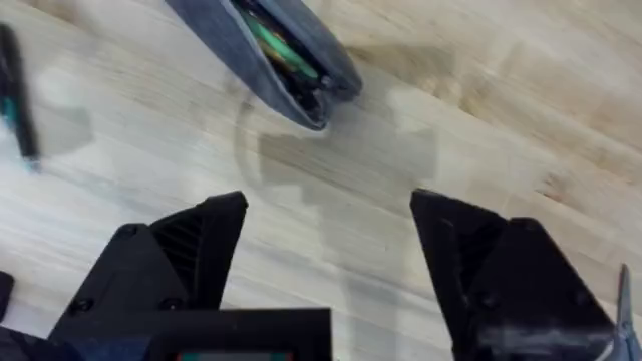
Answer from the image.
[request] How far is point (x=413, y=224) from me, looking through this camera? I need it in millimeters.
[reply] 435 millimetres
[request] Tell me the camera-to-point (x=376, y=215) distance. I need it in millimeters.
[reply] 429 millimetres
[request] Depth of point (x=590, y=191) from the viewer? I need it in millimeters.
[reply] 441 millimetres
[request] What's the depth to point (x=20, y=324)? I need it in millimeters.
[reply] 432 millimetres
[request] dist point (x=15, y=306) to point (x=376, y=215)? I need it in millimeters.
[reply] 433 millimetres
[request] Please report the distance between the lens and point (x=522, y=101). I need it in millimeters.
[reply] 407 millimetres
